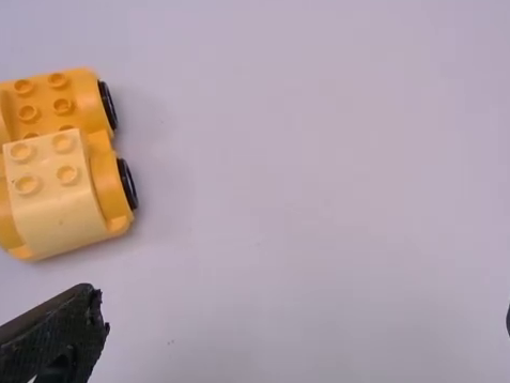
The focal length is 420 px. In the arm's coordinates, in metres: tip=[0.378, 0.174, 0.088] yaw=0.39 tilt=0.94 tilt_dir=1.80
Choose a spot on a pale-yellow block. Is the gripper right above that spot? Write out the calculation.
Pale-yellow block: pixel (56, 209)
Where the gripper would land: (254, 339)
Error right in the picture ≈ -0.090 m
Error up in the picture ≈ 0.048 m
Picture right, in the arm's axes = (cos(yaw), sin(yaw)) = (cos(0.39), sin(0.39)) = (0.925, 0.380)
Picture up, in the arm's axes = (-sin(yaw), cos(yaw)) = (-0.380, 0.925)
Move = error right × picture right + error up × picture up = -0.090 × (0.925, 0.380) + 0.048 × (-0.380, 0.925) = (-0.101, 0.010) m
Target = tip + move = (0.378, 0.174) + (-0.101, 0.010) = (0.277, 0.184) m
Length of the move = √((-0.101)² + 0.010²) = 0.101 m
Lined up (within 0.02 m)? 0.101 ≥ 0.02, so no
